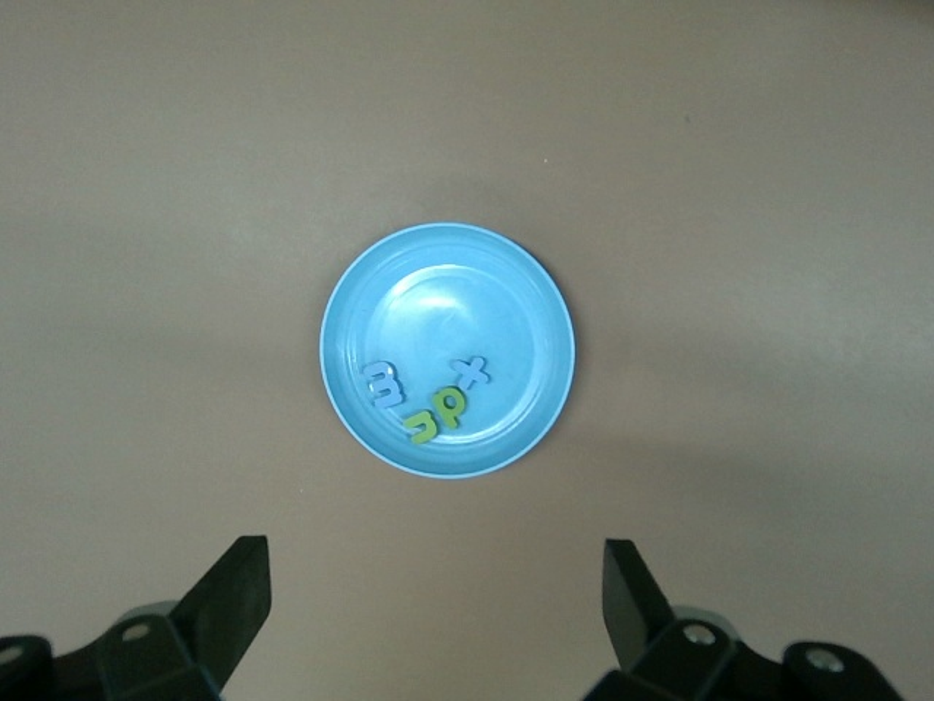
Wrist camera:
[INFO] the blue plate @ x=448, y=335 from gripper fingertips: 30.7 cm
